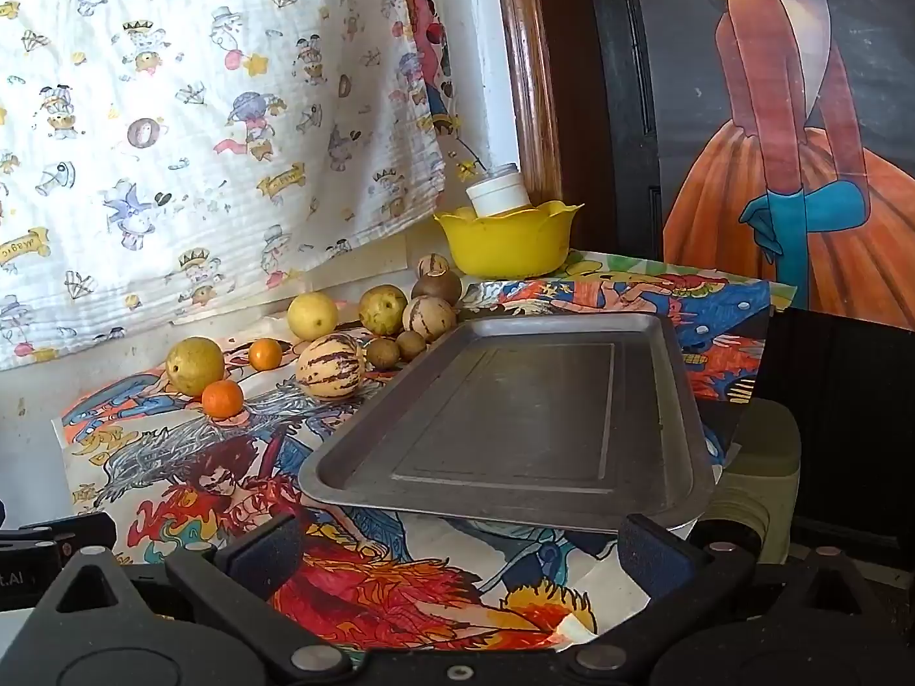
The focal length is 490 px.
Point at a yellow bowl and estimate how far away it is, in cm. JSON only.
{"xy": [528, 241], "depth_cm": 61.9}
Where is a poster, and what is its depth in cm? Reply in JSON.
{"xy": [799, 101], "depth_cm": 57.0}
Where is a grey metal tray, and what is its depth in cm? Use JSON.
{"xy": [532, 420], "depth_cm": 29.6}
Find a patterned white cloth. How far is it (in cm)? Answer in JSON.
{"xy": [160, 136], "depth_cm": 36.6}
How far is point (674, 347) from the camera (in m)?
0.337
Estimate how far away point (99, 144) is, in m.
0.326
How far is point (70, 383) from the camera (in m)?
0.400
